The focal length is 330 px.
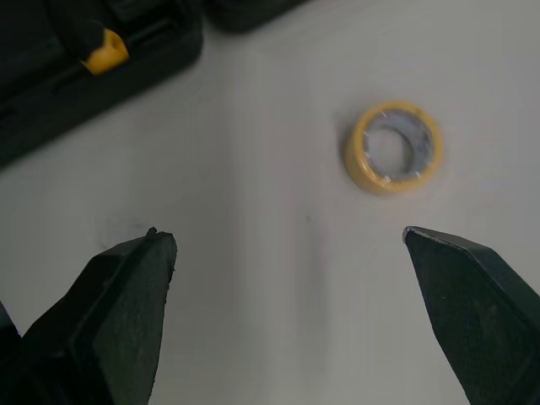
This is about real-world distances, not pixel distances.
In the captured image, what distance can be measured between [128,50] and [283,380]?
0.185 m

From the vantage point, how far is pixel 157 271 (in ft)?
0.278

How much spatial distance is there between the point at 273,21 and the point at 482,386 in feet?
0.620

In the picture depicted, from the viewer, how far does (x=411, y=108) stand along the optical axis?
0.167 meters

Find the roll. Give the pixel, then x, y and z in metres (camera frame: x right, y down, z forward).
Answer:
[394, 148], at (0.065, -0.029, 0.175)

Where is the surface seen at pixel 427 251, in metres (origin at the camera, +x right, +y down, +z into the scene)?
(0.041, 0.013, 0.088)

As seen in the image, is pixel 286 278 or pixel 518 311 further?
pixel 286 278

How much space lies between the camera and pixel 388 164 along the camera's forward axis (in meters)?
0.175

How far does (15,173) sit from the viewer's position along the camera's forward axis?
173 millimetres

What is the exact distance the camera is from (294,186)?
175 mm

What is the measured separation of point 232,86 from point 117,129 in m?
0.066

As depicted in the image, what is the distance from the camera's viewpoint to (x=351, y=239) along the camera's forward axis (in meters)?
0.171

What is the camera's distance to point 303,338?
16.3 cm

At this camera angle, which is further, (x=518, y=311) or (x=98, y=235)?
(x=98, y=235)

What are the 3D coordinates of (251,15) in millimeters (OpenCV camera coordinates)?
(-10, -98, 173)

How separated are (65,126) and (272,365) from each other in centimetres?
15.6

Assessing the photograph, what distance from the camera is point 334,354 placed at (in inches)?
6.36
